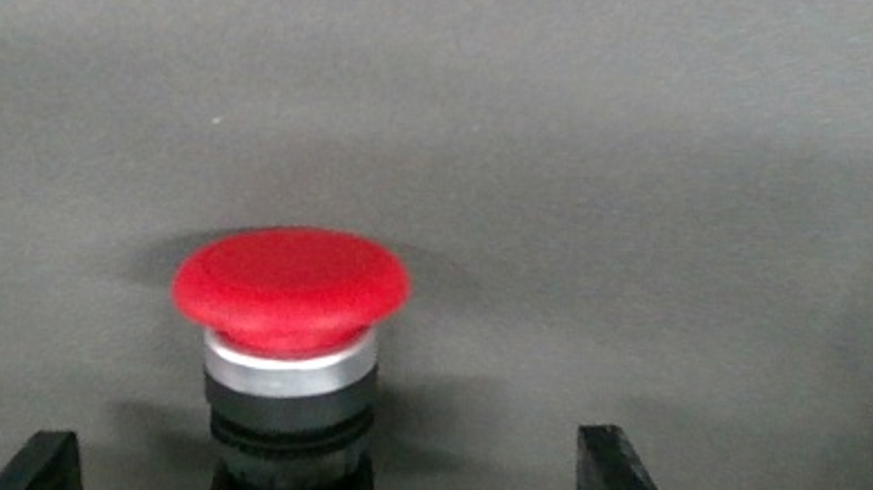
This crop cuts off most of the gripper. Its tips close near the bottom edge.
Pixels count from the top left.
Where does the red button @ <292, 287> sit laterally compared with the fingertips?
left: 0.2 inches

